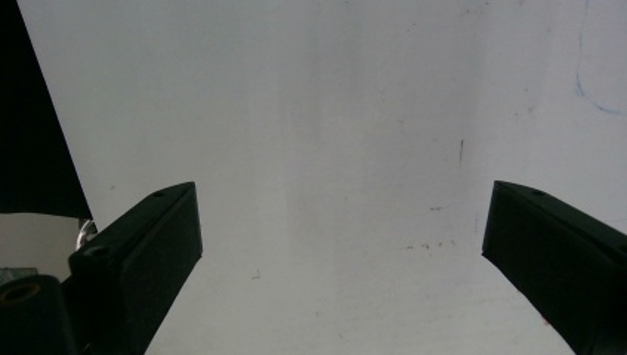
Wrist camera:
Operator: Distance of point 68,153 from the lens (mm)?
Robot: 198 millimeters
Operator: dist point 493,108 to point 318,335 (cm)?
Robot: 19.4 centimeters
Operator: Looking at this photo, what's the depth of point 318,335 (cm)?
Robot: 23.9 centimeters
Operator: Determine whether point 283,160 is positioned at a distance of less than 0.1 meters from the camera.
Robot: No
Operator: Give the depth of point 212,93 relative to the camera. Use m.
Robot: 0.182 meters
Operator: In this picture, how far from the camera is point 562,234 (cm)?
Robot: 7.0 centimeters
